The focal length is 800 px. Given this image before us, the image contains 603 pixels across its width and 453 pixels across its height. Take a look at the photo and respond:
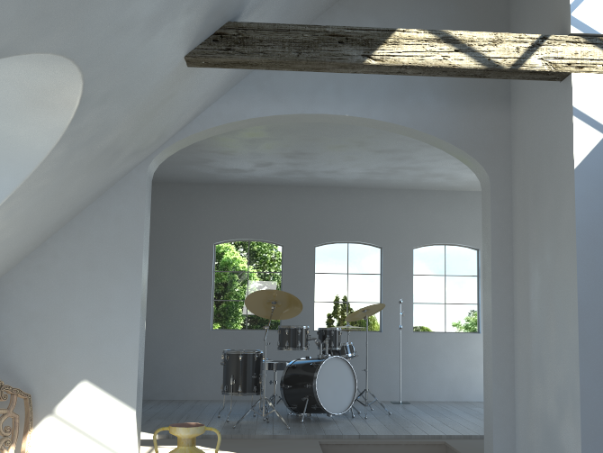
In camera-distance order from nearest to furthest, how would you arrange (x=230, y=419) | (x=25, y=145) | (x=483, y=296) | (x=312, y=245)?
1. (x=25, y=145)
2. (x=483, y=296)
3. (x=230, y=419)
4. (x=312, y=245)

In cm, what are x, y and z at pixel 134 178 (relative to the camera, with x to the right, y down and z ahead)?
(-122, -35, 592)

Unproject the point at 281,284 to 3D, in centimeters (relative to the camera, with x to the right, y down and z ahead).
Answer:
(-28, 80, 1111)

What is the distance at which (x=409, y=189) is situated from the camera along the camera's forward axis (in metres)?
11.2

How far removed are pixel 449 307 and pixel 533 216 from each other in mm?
5816

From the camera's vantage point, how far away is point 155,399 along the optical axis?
10.8 m

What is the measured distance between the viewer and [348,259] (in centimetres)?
1120

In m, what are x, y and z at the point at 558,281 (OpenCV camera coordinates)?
(1.62, 0.35, 4.97)

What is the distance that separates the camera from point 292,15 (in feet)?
18.4

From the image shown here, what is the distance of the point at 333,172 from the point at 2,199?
591 cm

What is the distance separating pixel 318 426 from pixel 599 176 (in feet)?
14.5

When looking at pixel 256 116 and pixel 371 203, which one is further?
pixel 371 203

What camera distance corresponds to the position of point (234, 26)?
4.79m

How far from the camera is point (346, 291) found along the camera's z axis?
36.5ft

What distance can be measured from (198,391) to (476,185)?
4687mm

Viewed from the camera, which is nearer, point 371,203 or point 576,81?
point 576,81

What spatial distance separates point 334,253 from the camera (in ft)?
36.8

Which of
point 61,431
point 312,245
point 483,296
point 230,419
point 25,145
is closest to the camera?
point 25,145

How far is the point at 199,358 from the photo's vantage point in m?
10.9

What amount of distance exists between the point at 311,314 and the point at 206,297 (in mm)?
1455

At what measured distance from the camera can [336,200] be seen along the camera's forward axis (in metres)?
11.2

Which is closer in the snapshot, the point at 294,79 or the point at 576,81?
the point at 576,81

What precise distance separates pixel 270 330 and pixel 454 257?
2789 mm
